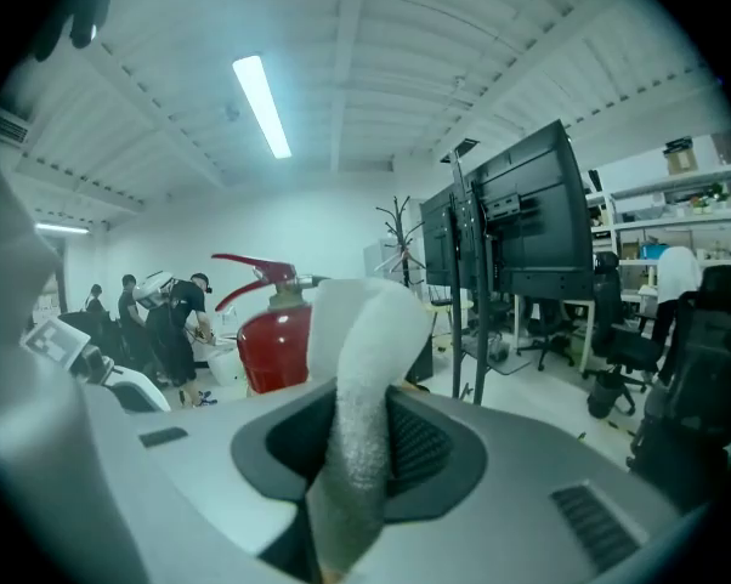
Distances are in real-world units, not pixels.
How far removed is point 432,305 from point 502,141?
2582 mm

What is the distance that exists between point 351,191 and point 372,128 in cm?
90.1

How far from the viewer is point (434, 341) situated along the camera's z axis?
2.030 metres

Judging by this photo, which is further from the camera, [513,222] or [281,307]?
[513,222]

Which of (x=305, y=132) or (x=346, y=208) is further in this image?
(x=346, y=208)

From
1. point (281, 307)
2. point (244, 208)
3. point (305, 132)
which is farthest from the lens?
point (244, 208)

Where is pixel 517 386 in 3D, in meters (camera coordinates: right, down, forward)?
(1.369, 0.857, 1.273)

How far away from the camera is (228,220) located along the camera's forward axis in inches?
83.46

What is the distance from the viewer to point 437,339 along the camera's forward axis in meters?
2.079

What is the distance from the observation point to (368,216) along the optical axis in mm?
2495

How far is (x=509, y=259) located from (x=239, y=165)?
10.345 feet

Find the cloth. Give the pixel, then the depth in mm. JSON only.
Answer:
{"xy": [363, 342], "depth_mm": 98}

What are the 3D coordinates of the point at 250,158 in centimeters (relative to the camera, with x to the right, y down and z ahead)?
(-152.6, -178.0, 185.4)

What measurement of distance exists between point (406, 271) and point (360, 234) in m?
1.311

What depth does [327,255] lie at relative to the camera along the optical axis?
242.2 cm

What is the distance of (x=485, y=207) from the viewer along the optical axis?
732 mm

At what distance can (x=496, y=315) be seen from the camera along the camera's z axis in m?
2.459

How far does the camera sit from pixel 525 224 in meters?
0.616
